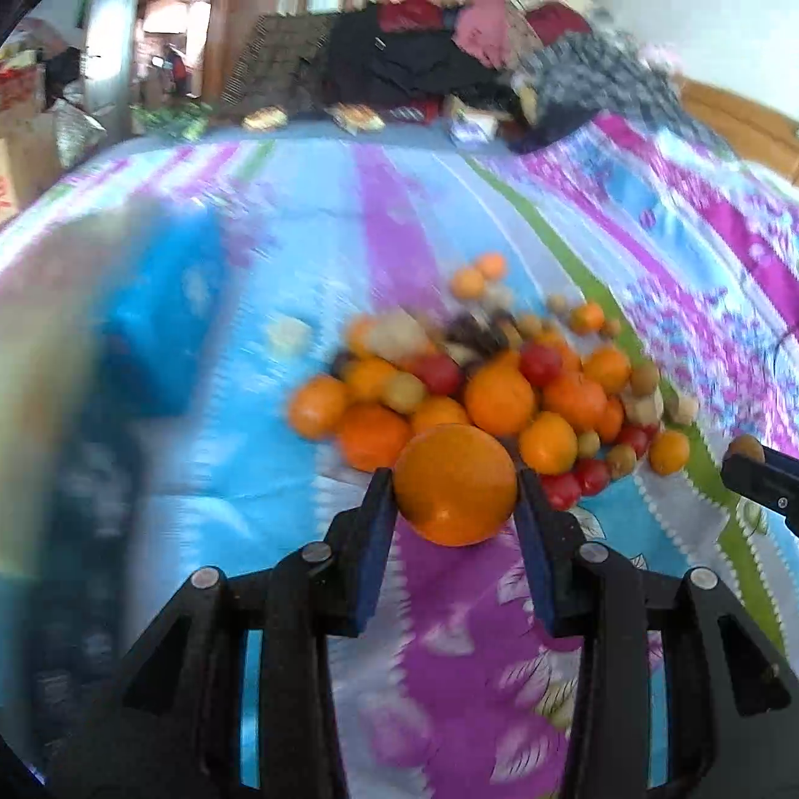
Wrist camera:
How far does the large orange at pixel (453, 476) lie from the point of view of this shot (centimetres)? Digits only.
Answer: 10.3
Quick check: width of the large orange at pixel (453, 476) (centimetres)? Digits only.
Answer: 3.6
